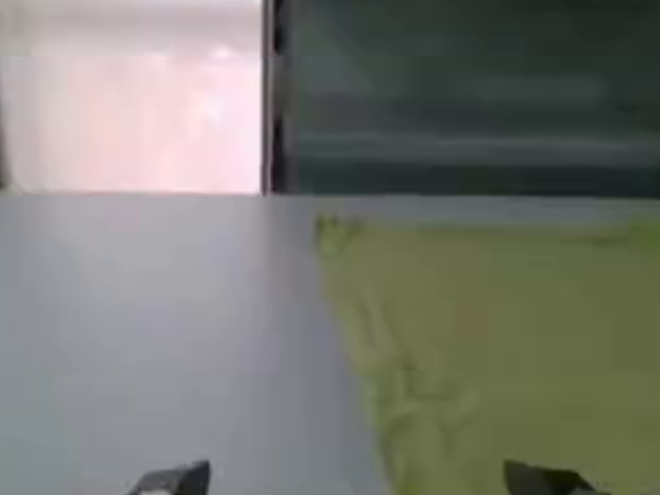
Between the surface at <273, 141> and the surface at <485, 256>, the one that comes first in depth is the surface at <485, 256>.
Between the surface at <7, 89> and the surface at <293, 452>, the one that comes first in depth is the surface at <293, 452>.
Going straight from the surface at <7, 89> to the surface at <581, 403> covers 1706 mm.
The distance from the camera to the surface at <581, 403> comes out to 364 mm.
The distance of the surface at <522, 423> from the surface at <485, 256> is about 235 mm.
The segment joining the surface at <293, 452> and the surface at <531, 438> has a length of 110 mm.
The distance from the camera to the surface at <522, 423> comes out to 345 mm.
